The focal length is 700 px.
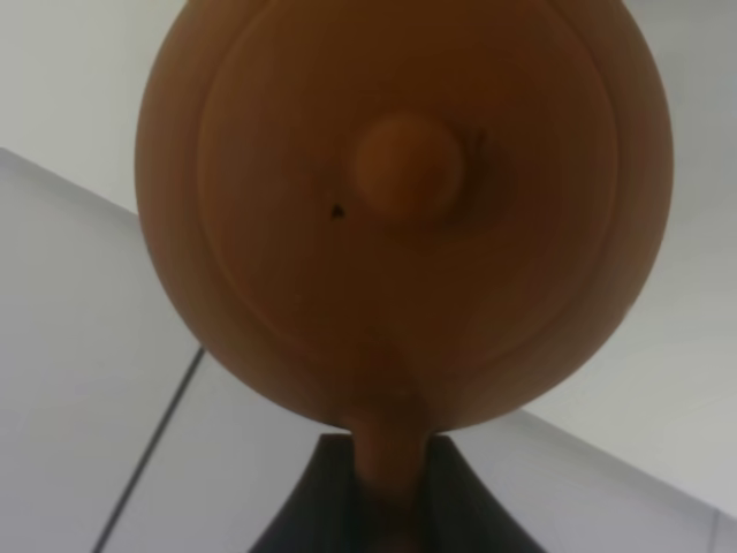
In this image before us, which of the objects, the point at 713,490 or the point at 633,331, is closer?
the point at 633,331

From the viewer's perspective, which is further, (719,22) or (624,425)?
(624,425)

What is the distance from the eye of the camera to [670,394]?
1.157 feet

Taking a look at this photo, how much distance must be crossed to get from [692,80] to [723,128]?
0.075ft

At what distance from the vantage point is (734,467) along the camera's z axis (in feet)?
1.274

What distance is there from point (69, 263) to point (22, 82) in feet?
0.302

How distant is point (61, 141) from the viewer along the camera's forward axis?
0.333 m

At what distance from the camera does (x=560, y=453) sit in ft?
1.333

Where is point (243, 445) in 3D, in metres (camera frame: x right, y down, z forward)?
(-0.068, 0.095, 0.389)

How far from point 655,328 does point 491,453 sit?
127 millimetres

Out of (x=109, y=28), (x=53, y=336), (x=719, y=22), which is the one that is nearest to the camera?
(x=719, y=22)

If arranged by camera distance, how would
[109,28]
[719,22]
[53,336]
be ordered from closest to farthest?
[719,22] < [109,28] < [53,336]

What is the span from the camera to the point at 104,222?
0.358m

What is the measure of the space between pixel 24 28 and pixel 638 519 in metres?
0.402

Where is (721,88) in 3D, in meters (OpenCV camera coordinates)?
(0.097, -0.051, 0.194)

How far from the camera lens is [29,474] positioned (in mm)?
364

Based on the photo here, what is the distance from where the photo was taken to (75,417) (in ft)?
1.193

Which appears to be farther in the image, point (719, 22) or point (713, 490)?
point (713, 490)

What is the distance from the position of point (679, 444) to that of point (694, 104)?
24.3cm

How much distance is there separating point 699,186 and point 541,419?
0.202 m

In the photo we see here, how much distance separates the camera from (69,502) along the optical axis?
36.6cm

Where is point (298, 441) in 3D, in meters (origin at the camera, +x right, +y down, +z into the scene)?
(-0.038, 0.094, 0.393)

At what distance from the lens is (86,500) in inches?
14.45
